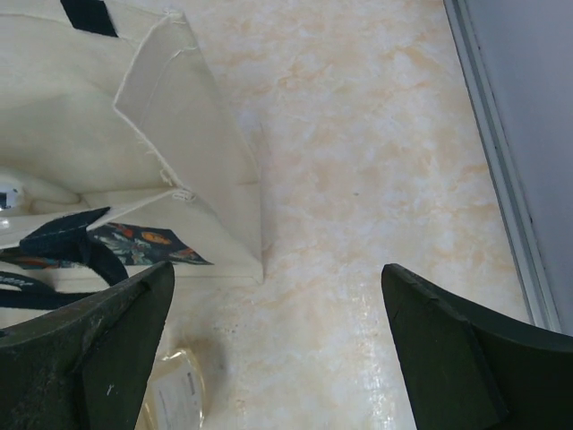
Query: Tell me how much more distant point (x=394, y=231) is than point (x=192, y=378). Report lengths in centimetres. No need to be exact.
Result: 6
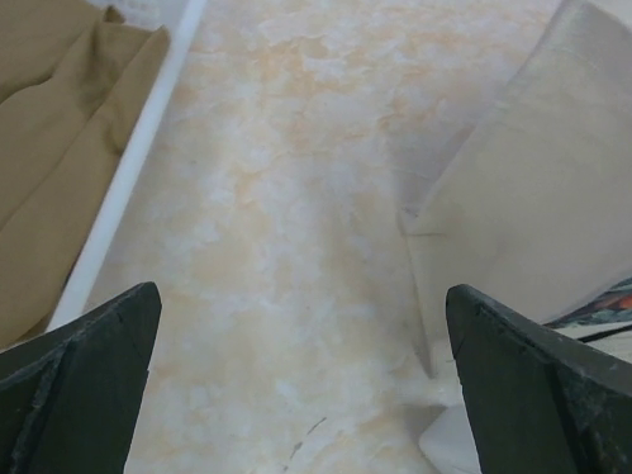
Query: Tell me how much more distant point (x=432, y=70) is than point (x=571, y=134). Report lengths in centimetres. No need to be exact.
Result: 26
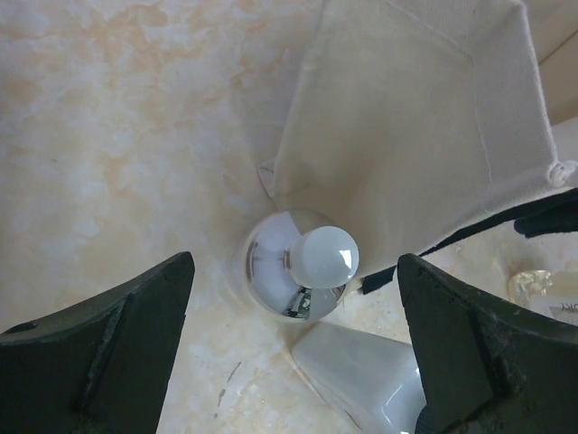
Query: Tell me how much more distant point (x=463, y=250) is than point (x=137, y=178). Report lengths in centimetres. No need to be exact.
Result: 7
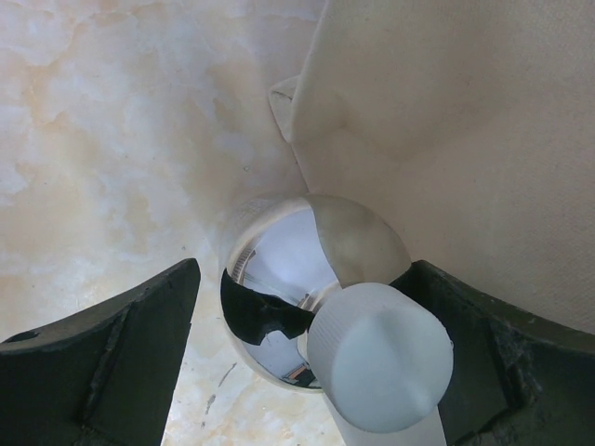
Query: Tell me how much more distant point (x=260, y=113) is than point (x=358, y=292). Report lengths in centimetres. No need to be exact.
Result: 14
